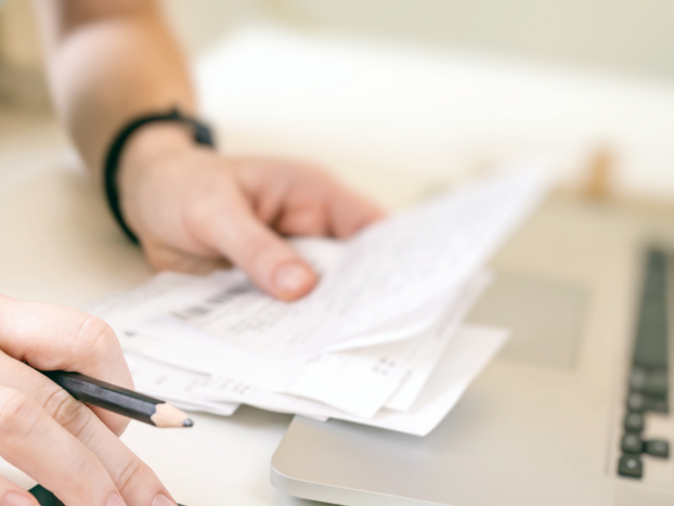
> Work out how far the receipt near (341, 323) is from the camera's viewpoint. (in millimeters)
399 millimeters
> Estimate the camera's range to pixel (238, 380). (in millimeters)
383 millimeters
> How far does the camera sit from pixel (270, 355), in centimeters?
39.3 centimeters
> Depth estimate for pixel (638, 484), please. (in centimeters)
35.7 centimeters
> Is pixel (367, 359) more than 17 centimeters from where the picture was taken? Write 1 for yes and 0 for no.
1
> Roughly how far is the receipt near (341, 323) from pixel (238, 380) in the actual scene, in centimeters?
4.1 centimeters
